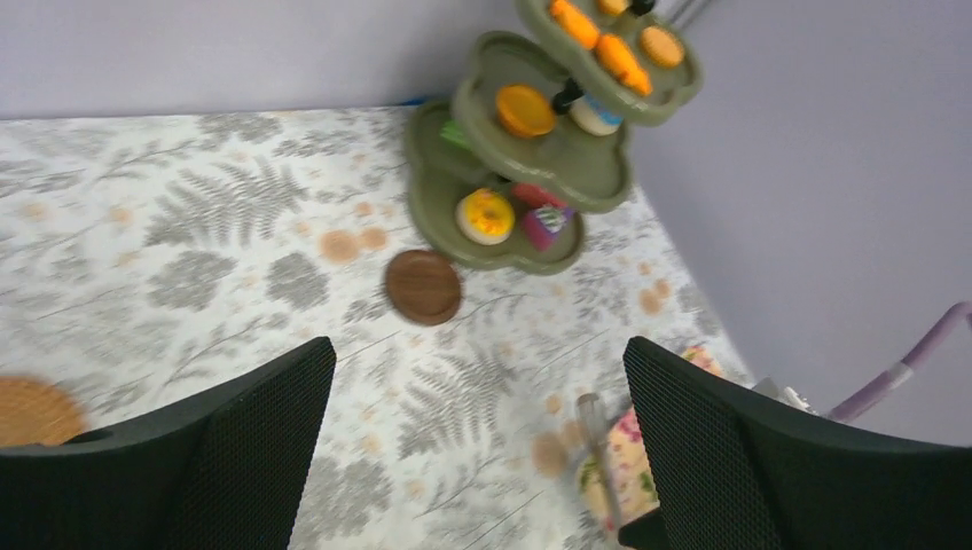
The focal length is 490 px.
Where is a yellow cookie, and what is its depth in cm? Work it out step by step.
Position in the image: (663, 46)
Endpoints: (644, 29), (678, 63)
Span in the image = sqrt((678 - 644)^2 + (63 - 29)^2) = 48 px
Actual span: about 4.7 cm
Distance = focal length * actual span / span in the image = 490 * 4.7 / 48 = 48.0 cm
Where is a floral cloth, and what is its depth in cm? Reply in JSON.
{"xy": [204, 232], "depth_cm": 46.5}
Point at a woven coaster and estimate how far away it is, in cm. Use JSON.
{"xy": [41, 421], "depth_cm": 35.3}
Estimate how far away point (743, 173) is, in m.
0.727
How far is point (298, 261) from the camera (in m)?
0.494
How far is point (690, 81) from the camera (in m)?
0.479
